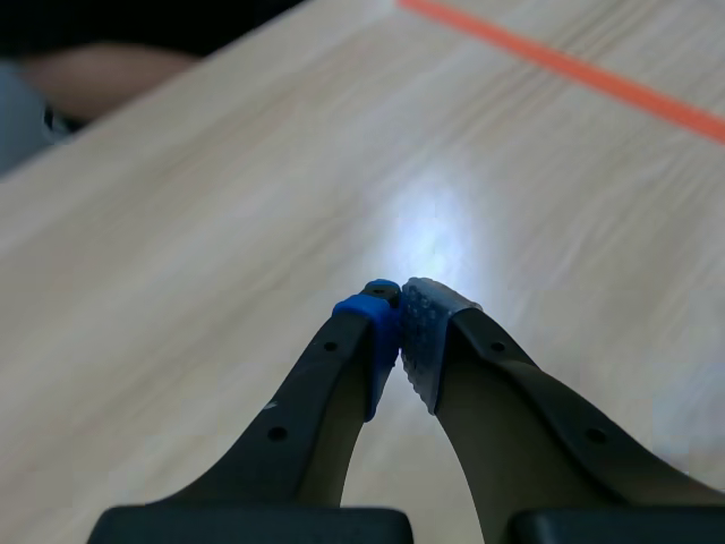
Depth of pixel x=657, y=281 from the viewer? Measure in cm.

Roughly 22.0 cm from the viewpoint.

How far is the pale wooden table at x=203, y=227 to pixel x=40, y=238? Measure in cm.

roughly 10.9 cm

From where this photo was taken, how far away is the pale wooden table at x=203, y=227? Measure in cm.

Somewhere near 27.2 cm.

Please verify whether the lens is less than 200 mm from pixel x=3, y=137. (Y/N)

N

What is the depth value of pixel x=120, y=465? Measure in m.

Somewhere near 0.201 m.

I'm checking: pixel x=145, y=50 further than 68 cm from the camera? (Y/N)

N

